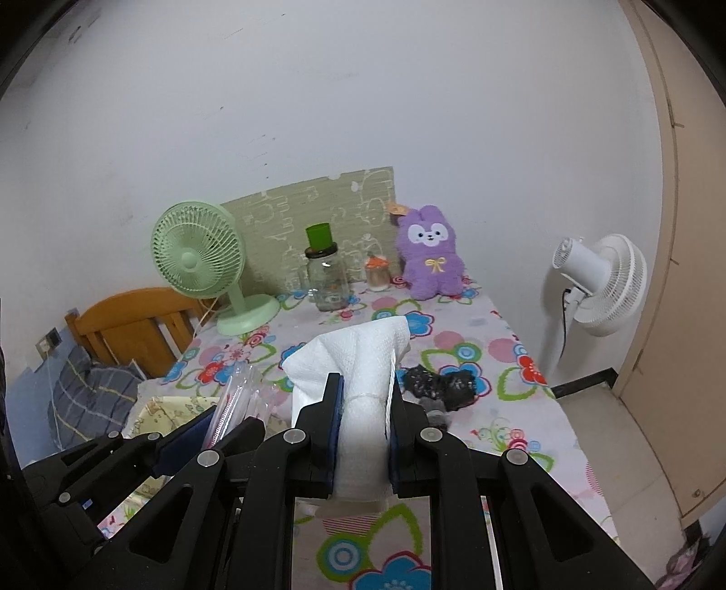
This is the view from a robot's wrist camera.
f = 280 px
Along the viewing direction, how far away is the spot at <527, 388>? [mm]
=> 334 mm
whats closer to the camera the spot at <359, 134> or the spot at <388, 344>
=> the spot at <388, 344>
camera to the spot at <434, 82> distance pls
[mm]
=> 480 mm
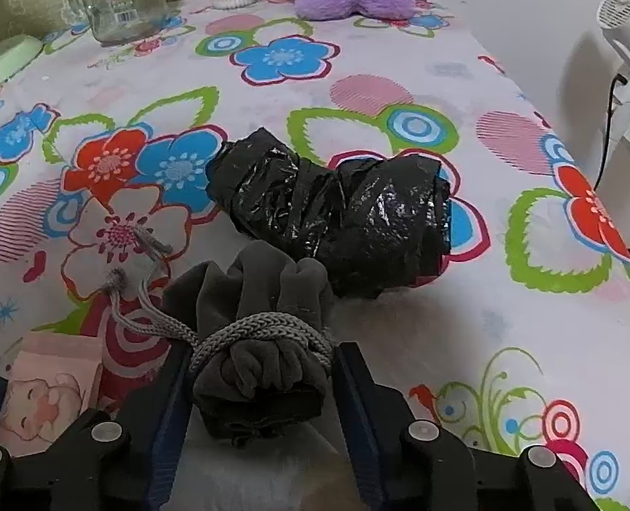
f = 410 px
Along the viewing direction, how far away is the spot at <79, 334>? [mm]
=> 143 mm
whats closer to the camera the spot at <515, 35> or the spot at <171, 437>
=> the spot at <171, 437>
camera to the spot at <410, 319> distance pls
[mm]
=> 148 mm
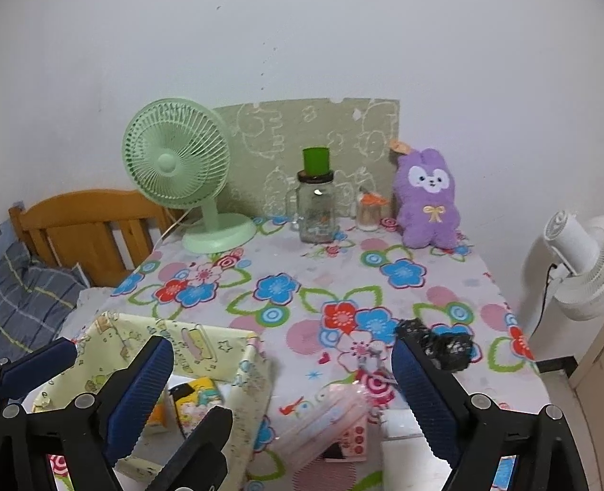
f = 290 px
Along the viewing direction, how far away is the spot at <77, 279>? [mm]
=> 827 mm
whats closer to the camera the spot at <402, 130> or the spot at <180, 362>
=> the spot at <180, 362>
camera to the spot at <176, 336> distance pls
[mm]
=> 272 mm
